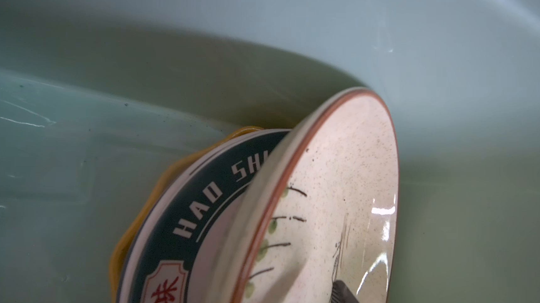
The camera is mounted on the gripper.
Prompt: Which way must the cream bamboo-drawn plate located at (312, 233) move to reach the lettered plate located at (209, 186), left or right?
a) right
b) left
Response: b)

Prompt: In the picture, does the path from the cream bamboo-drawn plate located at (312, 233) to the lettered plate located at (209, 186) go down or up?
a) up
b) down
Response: a)

